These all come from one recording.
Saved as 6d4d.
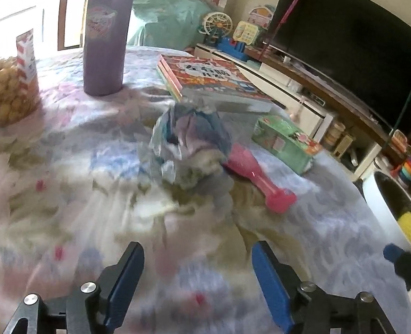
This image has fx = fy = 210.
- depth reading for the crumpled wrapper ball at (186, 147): 157 millimeters
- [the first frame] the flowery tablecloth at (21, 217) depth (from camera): 116 millimeters
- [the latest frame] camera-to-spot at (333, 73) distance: 1115 millimeters
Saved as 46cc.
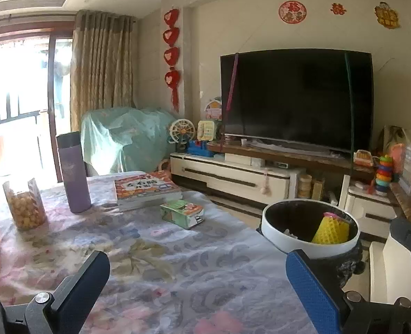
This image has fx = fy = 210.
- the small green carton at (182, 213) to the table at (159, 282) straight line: 156 millimeters
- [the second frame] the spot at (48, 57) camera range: 1743 millimeters
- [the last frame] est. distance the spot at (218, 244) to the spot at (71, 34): 2827 millimeters
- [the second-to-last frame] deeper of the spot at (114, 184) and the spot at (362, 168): The spot at (362, 168)
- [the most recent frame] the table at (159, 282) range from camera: 244 millimeters
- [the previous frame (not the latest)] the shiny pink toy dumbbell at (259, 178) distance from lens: 204 millimeters
